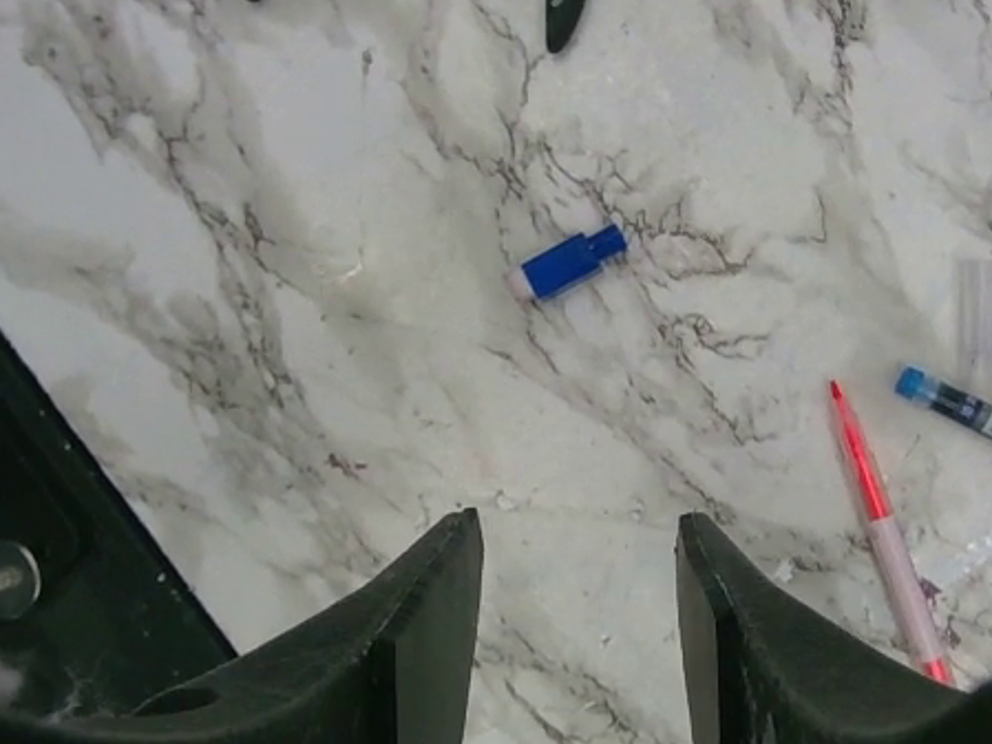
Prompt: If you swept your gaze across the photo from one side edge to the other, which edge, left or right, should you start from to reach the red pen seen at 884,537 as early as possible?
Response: right

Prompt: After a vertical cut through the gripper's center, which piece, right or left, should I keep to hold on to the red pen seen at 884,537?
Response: right

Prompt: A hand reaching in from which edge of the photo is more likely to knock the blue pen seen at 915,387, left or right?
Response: right

